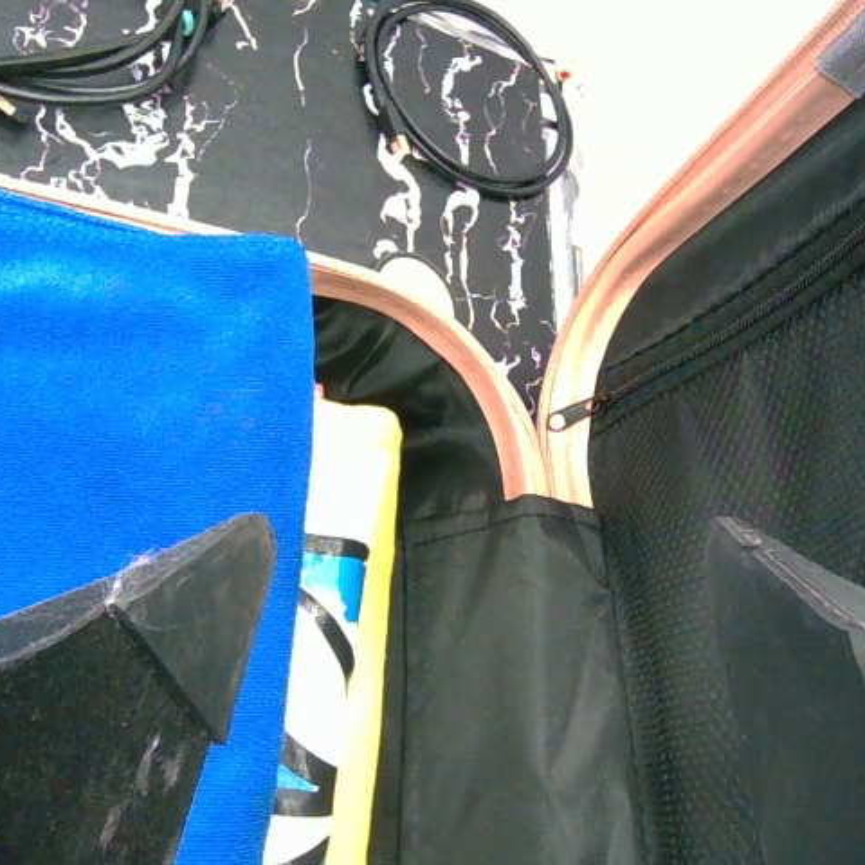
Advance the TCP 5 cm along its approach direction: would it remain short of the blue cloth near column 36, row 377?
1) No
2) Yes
2)
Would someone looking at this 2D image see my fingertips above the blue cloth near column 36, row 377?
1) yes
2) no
2)
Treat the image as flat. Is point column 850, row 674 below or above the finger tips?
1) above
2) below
2)
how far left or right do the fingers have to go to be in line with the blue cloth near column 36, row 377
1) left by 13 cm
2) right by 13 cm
1)
